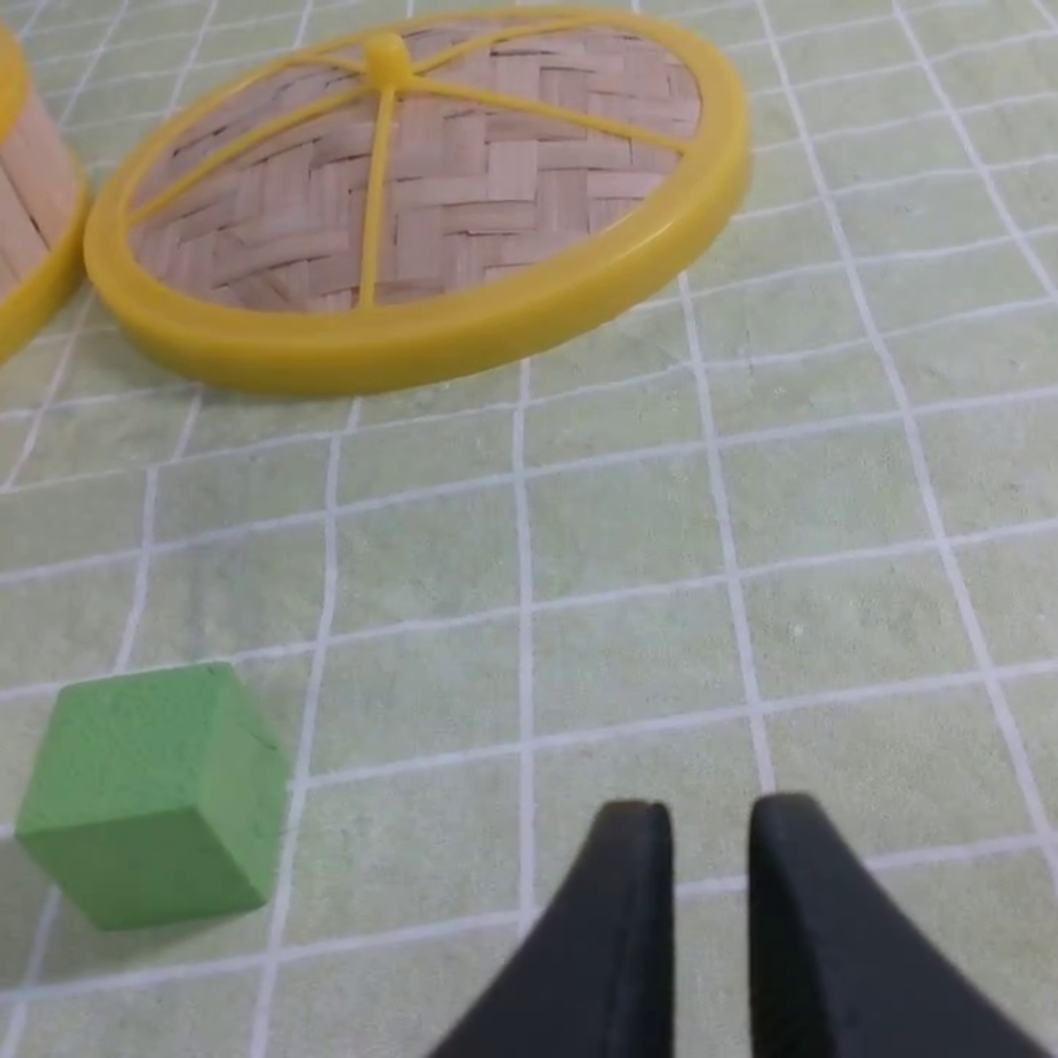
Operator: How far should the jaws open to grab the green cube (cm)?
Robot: approximately 5.2 centimeters
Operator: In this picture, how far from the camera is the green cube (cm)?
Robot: approximately 24.4 centimeters
